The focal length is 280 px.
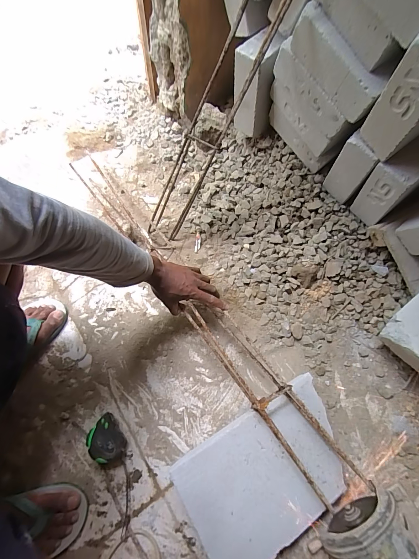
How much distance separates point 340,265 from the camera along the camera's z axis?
715 mm

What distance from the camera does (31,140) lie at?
3.365ft

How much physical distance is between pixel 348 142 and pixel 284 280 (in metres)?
0.338

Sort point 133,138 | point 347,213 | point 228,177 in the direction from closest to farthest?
point 347,213 < point 228,177 < point 133,138

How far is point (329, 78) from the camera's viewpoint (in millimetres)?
514

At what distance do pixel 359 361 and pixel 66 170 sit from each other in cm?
99.6

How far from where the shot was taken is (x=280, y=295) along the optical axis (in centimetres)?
72.5

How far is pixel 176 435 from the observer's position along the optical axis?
597mm

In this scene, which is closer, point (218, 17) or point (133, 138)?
point (218, 17)

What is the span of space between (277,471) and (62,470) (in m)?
0.423

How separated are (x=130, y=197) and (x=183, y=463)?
2.257 ft

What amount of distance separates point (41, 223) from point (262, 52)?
0.463m

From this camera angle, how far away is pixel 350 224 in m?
0.713

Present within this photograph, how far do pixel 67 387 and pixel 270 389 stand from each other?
45.6 centimetres

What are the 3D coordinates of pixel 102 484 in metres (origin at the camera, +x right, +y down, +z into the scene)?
(-0.211, 0.405, 0.554)

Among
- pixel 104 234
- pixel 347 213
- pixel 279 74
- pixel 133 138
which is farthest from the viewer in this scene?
pixel 133 138

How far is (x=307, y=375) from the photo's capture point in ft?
1.943

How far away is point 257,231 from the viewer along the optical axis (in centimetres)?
78.0

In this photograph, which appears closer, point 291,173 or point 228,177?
point 291,173

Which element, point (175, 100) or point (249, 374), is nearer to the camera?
point (249, 374)

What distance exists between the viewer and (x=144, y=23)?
0.835 meters

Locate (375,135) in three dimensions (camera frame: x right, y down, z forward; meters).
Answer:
(0.298, -0.259, 0.505)

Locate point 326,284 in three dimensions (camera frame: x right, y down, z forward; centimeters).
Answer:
(30.2, 1.2, 72.2)
